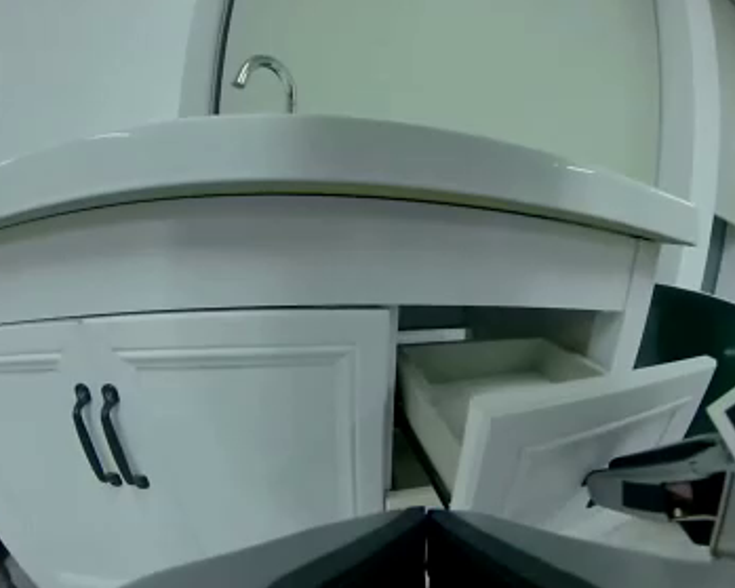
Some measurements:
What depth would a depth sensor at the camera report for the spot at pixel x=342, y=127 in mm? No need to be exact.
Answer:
About 223 mm.
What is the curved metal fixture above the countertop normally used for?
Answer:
It is normally used to dispense water for washing or rinsing.
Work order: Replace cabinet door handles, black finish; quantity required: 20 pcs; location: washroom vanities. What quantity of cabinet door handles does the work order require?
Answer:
20 pcs
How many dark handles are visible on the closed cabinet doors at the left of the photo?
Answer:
Two handles
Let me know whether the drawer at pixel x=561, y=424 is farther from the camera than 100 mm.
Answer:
Yep.
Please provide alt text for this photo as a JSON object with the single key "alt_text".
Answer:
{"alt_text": "A white cabinet with dark handles and an open drawer beneath a pale countertop with a curved metal faucet."}
